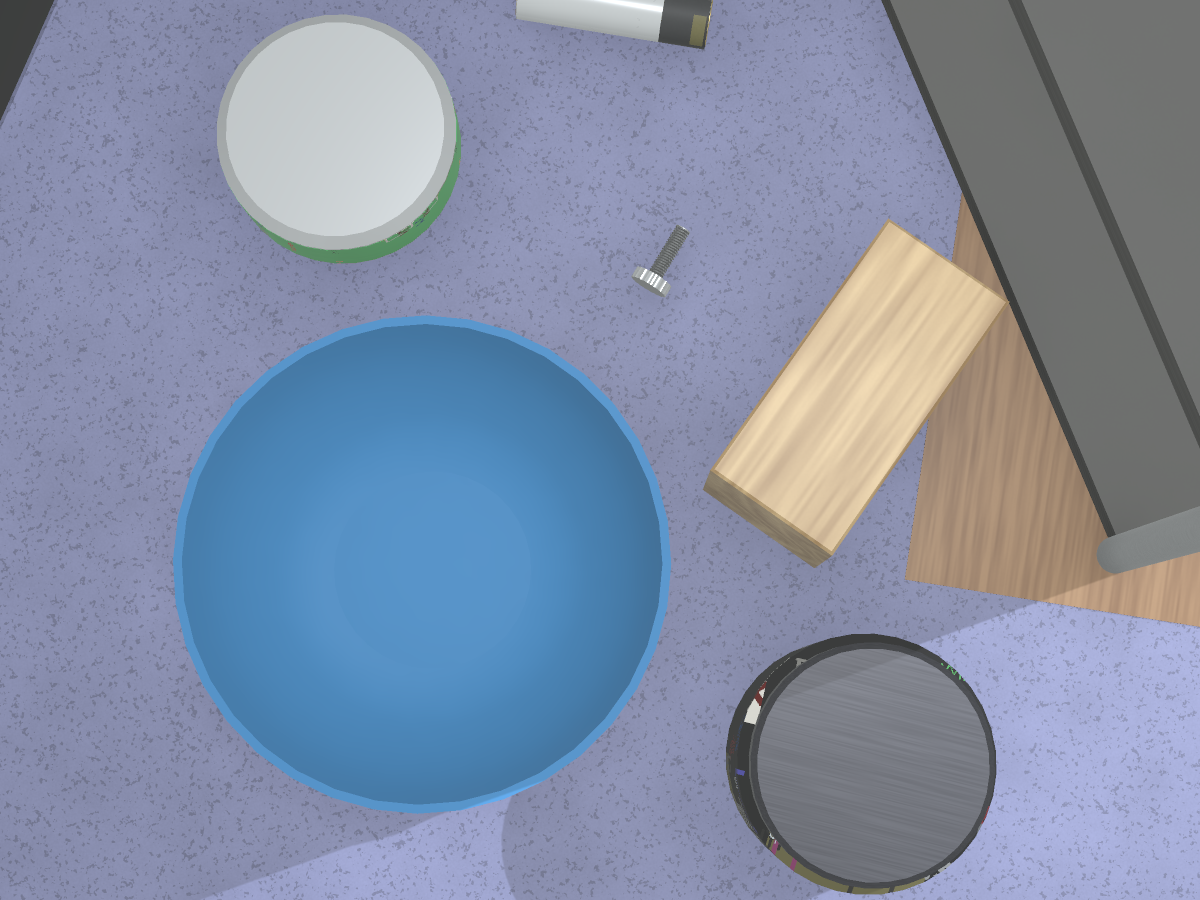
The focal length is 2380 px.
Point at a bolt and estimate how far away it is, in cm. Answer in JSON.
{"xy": [661, 264], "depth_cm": 85.8}
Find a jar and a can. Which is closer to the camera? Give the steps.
Jar: at (862, 763), depth ≈ 74.1 cm
Can: at (339, 138), depth ≈ 83.8 cm
Comparison: 74.1 < 83.8
Closer to the camera: jar
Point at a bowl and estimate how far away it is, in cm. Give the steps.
Pixel: (422, 564)
Endpoints: (245, 740), (597, 388)
Size in the image = √((597 - 245)² + (740 - 388)²) = 498 px
True size ≈ 16.8 cm
Distance = focal length · true size / size in the image = 2380 · 16.8 / 498 = 80.3 cm
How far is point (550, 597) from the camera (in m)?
0.850
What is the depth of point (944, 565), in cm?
85.5
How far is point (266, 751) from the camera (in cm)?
80.0
